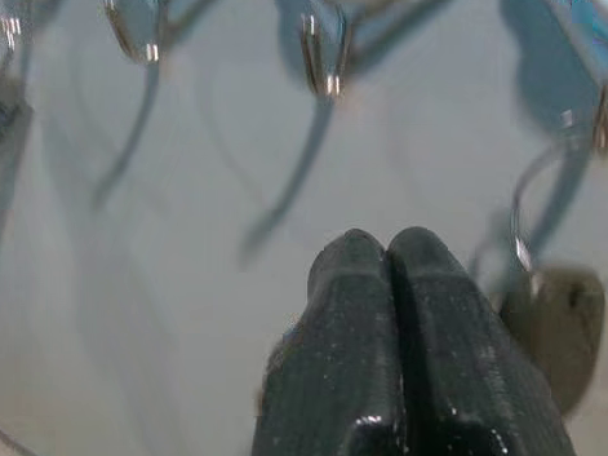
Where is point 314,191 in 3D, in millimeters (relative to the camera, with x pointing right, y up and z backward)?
(3, 10, -142)

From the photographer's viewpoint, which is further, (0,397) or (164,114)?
(0,397)

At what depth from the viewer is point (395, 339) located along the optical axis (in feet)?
0.223

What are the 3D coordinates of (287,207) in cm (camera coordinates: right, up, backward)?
(-0.4, 0.6, -14.7)

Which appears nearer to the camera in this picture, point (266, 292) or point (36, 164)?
point (266, 292)

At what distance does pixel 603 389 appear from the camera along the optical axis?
0.106m

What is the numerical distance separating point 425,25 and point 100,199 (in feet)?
0.410

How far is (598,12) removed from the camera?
97 mm

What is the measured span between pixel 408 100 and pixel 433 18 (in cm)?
1.9

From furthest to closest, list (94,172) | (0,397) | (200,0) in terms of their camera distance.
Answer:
(0,397) → (94,172) → (200,0)

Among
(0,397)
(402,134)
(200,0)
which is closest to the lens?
(402,134)

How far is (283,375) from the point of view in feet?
0.208

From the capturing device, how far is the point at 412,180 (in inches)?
4.98

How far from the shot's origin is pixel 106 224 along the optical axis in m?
0.187

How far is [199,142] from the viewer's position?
16.2 centimetres

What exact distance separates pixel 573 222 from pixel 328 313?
0.218 feet

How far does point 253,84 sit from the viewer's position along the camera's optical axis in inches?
5.85

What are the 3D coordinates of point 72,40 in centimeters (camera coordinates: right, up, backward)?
(-7.9, 6.4, -18.6)

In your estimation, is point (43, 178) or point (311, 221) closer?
point (311, 221)

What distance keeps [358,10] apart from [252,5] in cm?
3.5

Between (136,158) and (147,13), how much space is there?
0.045 meters

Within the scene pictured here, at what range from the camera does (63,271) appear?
0.202 meters
